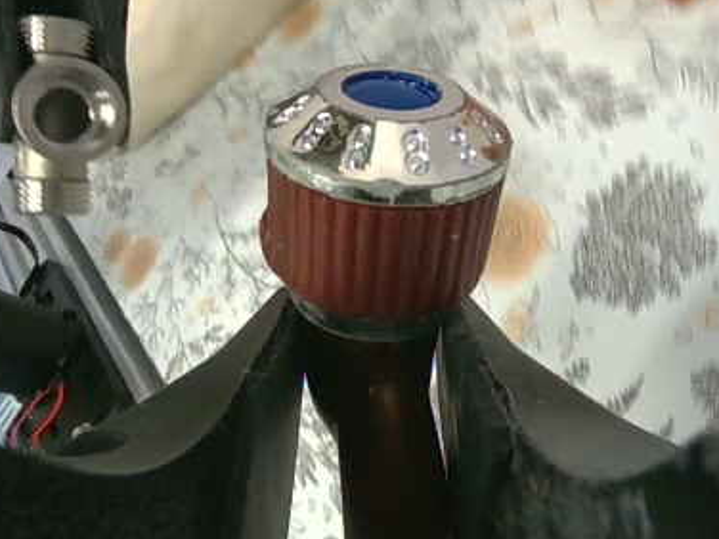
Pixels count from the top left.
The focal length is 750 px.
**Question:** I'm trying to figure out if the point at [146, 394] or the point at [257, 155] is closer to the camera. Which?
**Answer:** The point at [146, 394].

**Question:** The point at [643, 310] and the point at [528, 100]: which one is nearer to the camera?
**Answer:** The point at [643, 310].

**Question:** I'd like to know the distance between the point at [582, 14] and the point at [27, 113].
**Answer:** 265 mm.

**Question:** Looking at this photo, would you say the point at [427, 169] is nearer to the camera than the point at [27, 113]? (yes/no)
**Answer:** Yes.

